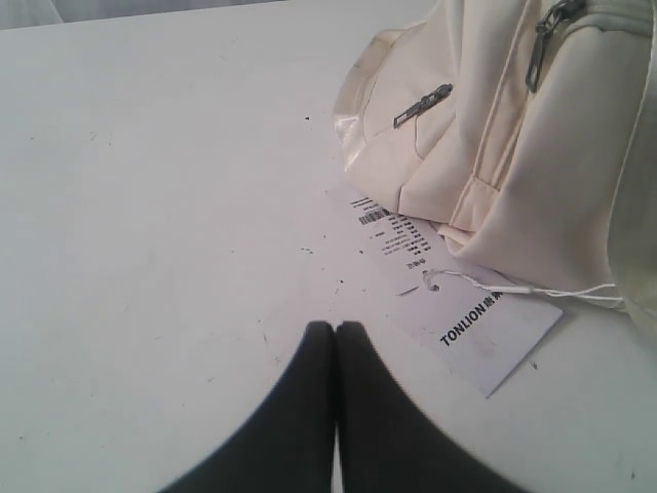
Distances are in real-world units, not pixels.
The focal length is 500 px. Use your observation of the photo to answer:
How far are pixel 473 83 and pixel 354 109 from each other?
0.15 meters

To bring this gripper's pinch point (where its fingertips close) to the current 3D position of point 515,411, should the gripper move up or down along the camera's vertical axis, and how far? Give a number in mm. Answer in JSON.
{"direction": "down", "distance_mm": 49}

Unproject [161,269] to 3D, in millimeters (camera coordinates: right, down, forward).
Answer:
(-100, 28, 305)

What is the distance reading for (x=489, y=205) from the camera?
231 millimetres

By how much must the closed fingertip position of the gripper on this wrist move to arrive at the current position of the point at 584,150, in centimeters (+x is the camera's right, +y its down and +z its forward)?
(9.2, -5.9, 6.7)

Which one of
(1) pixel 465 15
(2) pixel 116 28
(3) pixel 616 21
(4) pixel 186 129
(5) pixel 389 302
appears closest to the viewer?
(3) pixel 616 21

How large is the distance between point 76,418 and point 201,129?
0.26 metres

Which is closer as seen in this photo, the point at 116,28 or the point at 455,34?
the point at 455,34

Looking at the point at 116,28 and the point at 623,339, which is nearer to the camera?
the point at 623,339

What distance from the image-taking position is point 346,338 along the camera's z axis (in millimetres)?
107

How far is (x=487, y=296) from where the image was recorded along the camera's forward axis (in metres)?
0.27

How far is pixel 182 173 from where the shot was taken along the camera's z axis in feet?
1.26

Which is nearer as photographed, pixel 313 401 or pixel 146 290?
pixel 313 401

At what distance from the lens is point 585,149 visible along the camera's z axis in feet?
0.61

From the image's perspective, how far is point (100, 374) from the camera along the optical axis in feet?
0.82

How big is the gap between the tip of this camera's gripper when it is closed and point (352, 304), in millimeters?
153

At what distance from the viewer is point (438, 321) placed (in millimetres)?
258

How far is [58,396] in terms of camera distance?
24.4 centimetres

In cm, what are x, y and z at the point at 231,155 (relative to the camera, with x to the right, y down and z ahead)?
(-7.6, -5.3, 39.7)

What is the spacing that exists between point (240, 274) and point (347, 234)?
0.07 metres

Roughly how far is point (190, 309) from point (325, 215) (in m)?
0.10

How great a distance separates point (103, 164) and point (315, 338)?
35.0 cm

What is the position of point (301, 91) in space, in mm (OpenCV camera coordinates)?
(-25, -123, 472)

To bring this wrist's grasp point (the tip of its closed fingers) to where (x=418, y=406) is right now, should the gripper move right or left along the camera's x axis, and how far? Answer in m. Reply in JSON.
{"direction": "right", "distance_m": 0.038}

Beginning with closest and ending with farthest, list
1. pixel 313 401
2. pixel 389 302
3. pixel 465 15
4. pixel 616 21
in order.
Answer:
pixel 313 401, pixel 616 21, pixel 465 15, pixel 389 302

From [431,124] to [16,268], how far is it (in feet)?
0.87

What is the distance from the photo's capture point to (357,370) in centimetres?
9.2
